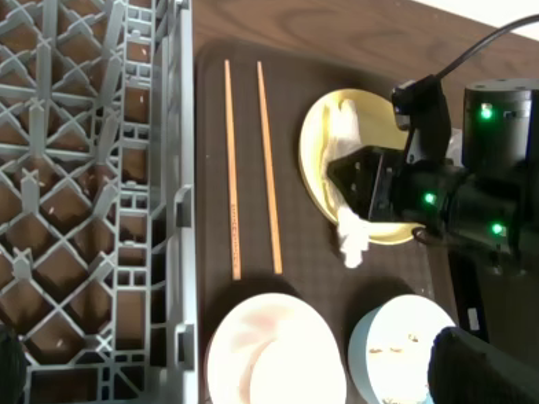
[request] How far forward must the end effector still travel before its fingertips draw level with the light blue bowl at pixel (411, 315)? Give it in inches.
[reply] around 11.1 inches
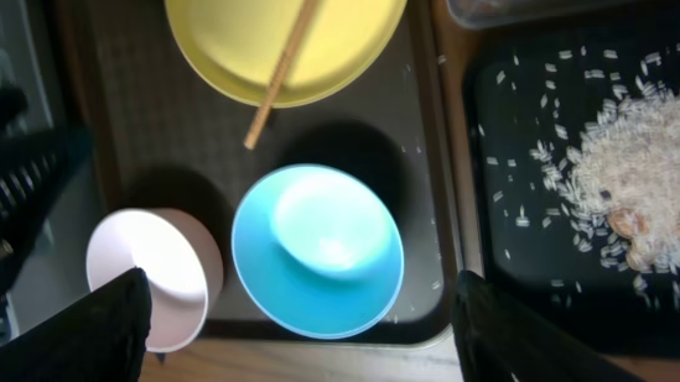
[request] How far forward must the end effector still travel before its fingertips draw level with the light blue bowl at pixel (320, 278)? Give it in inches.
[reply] around 6.9 inches
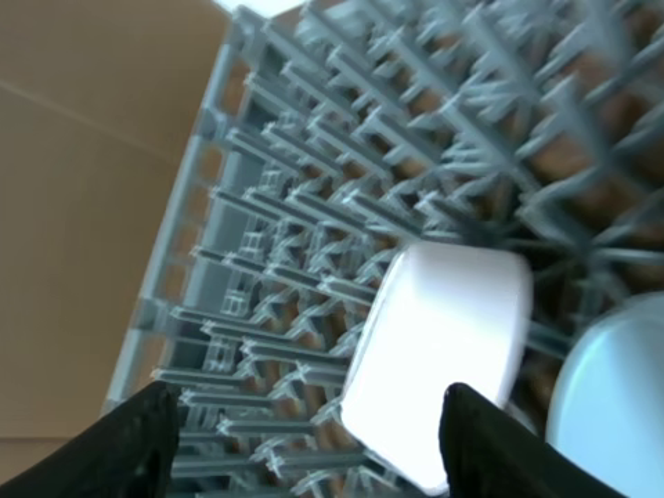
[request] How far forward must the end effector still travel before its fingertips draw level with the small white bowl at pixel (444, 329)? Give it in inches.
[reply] around 3.0 inches
